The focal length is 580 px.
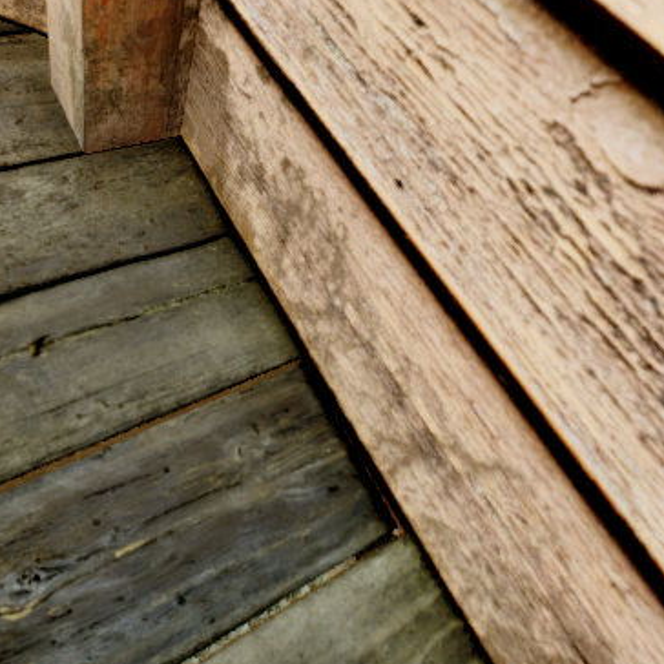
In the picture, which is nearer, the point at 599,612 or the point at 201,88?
the point at 599,612

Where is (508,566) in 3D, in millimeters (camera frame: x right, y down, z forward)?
(165, 219, 641)

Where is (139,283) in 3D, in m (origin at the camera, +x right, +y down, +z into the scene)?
(-0.27, -0.07, 0.79)

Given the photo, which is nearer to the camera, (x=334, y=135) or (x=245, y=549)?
(x=334, y=135)

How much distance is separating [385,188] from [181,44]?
438 millimetres

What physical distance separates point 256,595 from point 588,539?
348 mm

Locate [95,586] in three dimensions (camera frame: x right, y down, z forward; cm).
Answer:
(-25, 26, 63)

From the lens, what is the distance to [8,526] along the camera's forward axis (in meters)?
0.62

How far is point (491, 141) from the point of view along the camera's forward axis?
0.46 meters

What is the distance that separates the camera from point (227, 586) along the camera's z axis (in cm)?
68

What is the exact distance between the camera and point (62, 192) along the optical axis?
819mm

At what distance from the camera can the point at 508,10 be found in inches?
15.9

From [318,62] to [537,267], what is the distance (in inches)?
12.2

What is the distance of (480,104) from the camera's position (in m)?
0.45

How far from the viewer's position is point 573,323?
468mm

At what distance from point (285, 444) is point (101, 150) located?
1.78ft

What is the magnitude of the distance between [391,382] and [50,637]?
0.43m

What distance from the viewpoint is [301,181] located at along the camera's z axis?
0.69 meters

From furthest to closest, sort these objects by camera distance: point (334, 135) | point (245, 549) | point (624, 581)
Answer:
point (245, 549) > point (334, 135) > point (624, 581)

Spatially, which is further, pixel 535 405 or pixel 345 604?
pixel 345 604

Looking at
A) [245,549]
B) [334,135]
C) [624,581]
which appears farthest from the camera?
[245,549]

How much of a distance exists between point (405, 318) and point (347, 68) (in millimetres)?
262

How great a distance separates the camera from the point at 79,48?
71 centimetres
